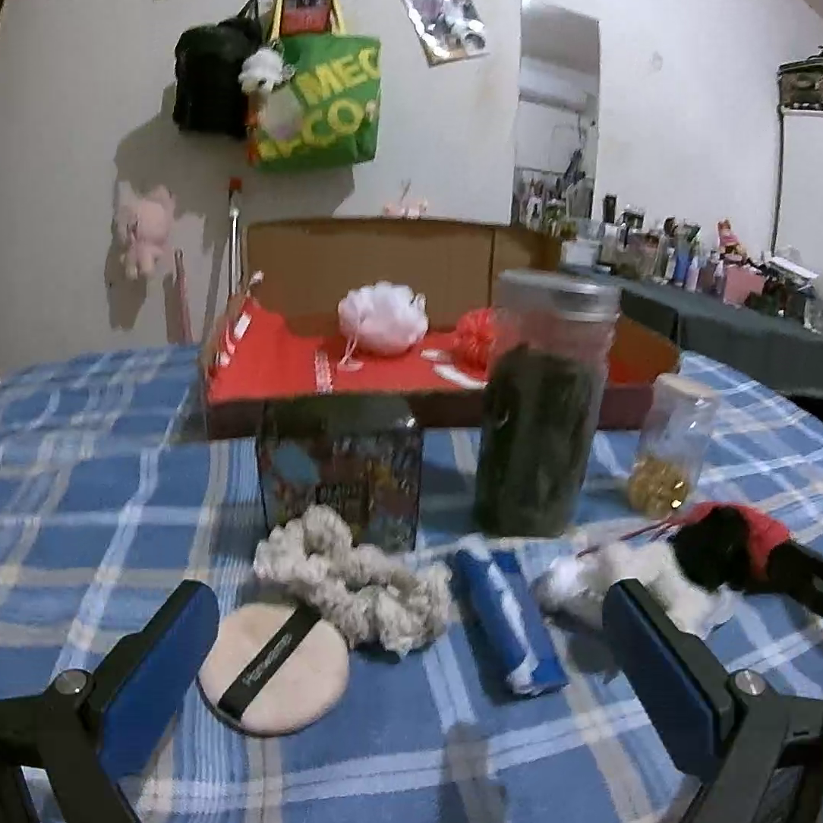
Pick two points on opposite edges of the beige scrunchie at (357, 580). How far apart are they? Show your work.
Real span: about 7.7 cm
Edges: (264, 539), (444, 629)
Apparent span = sqrt((444 - 264)^2 + (629 - 539)^2) = 201 px
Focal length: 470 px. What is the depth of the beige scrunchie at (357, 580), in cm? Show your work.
Depth = focal length * real span / apparent span = 470 * 7.7 / 201 = 18.0 cm
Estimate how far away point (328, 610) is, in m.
0.165
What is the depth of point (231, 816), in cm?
10.0
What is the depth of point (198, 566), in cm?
19.5
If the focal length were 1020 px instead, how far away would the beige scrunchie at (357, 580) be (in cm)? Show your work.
Depth = focal length * real span / apparent span = 1020 * 7.7 / 201 = 39.1 cm
